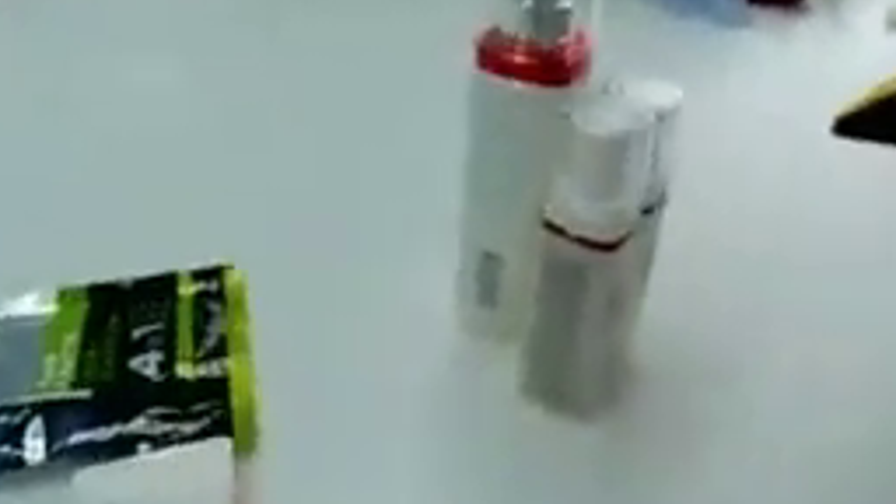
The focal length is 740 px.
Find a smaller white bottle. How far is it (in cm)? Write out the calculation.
Position in the image: (586, 264)
Edge pixels: (539, 246), (630, 258)
Span in pixels = √((630 − 539)² + (258 − 246)²) = 92 px
Physical span ≈ 3.1 cm
Distance from the camera = focal length × physical span ÷ span in pixels = 740 × 3.1 ÷ 92 = 24.9 cm
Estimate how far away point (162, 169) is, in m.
0.421
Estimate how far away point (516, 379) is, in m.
0.309
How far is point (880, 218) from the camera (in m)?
0.450
